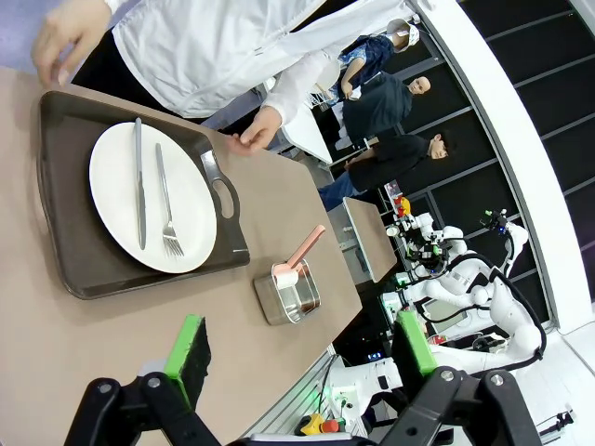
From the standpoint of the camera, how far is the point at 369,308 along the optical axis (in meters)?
2.116

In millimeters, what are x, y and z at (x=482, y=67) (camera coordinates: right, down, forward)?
(2370, -2059, 3533)

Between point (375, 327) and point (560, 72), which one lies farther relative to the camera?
point (560, 72)

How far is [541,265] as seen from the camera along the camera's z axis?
353.4cm

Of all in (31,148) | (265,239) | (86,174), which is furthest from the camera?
(265,239)

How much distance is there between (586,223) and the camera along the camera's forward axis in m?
3.182

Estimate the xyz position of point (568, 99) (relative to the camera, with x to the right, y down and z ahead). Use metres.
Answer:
(3.457, -1.635, 3.072)

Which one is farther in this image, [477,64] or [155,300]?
[477,64]

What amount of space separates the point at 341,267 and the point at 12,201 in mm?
1033

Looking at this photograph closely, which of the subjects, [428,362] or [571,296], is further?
[571,296]

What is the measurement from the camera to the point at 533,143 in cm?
340.0

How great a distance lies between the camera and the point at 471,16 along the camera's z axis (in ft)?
11.306

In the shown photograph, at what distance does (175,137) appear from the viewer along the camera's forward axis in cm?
59.7

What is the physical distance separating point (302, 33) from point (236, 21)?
0.132 meters

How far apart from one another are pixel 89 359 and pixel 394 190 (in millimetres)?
4334

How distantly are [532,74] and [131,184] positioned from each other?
4.679 meters

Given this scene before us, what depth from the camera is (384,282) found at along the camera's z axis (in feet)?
7.436

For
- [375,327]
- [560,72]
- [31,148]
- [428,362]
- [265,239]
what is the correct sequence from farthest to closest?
1. [560,72]
2. [375,327]
3. [265,239]
4. [31,148]
5. [428,362]

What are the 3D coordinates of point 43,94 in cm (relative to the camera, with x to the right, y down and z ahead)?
(-35.6, -18.8, 35.3)

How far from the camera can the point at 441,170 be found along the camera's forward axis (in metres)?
4.173

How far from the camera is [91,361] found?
12.06 inches

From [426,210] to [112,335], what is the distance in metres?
4.478

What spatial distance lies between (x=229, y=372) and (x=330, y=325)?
460 millimetres
